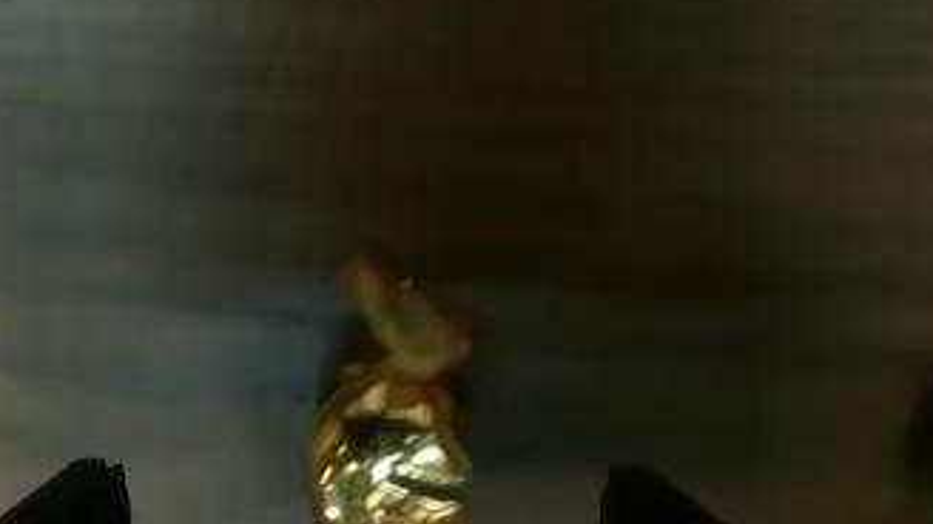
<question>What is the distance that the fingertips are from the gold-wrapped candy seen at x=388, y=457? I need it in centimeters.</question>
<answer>1.5</answer>
